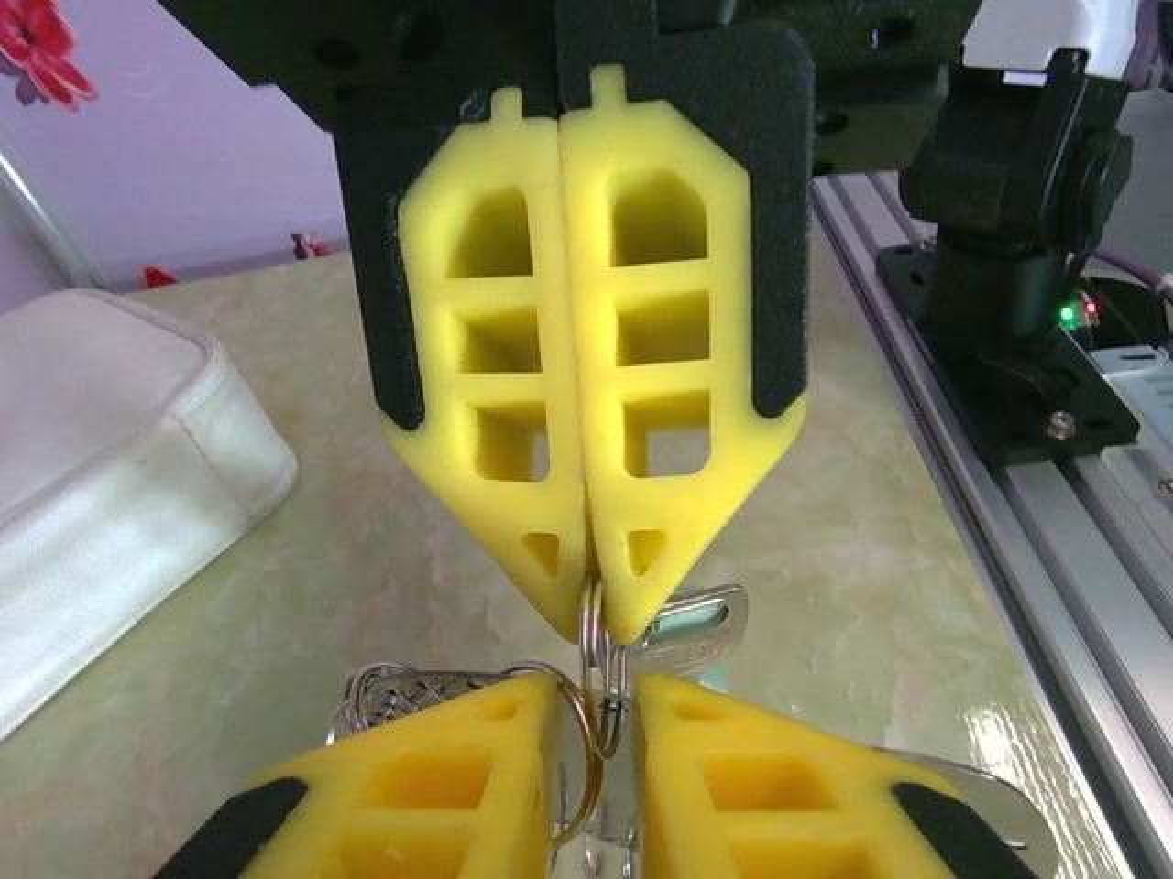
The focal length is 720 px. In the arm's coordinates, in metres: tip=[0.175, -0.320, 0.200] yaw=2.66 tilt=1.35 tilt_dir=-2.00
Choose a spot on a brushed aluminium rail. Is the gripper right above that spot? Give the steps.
Brushed aluminium rail: at (1027, 570)
Spot straight below the gripper: (594, 663)
Error right in the picture: about 0.144 m
Error up in the picture: about 0.141 m
Picture right, in the arm's axes = (cos(yaw), sin(yaw)) = (cos(2.66), sin(2.66)) = (-0.886, 0.463)
Picture up, in the arm's axes = (-sin(yaw), cos(yaw)) = (-0.463, -0.886)
Move = error right * picture right + error up * picture up = 0.144 * (-0.886, 0.463) + 0.141 * (-0.463, -0.886) = (-0.193, -0.058) m
Goal = tip + move = (0.175, -0.320) + (-0.193, -0.058) = (-0.018, -0.378) m
Distance to move = sqrt((-0.193)^2 + (-0.058)^2) = 0.202 m
Lined up (within 0.02 m)? 0.202 >= 0.02, so no
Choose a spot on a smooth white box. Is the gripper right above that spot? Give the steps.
Smooth white box: at (110, 477)
Spot straight below the gripper: (594, 663)
Error right in the picture: about -0.261 m
Error up in the picture: about 0.185 m
Picture right, in the arm's axes = (cos(yaw), sin(yaw)) = (cos(2.66), sin(2.66)) = (-0.886, 0.463)
Picture up, in the arm's axes = (-sin(yaw), cos(yaw)) = (-0.463, -0.886)
Move = error right * picture right + error up * picture up = -0.261 * (-0.886, 0.463) + 0.185 * (-0.463, -0.886) = (0.146, -0.285) m
Goal = tip + move = (0.175, -0.320) + (0.146, -0.285) = (0.321, -0.605) m
Distance to move = sqrt(0.146^2 + (-0.285)^2) = 0.320 m
Lined up (within 0.02 m)? 0.320 >= 0.02, so no
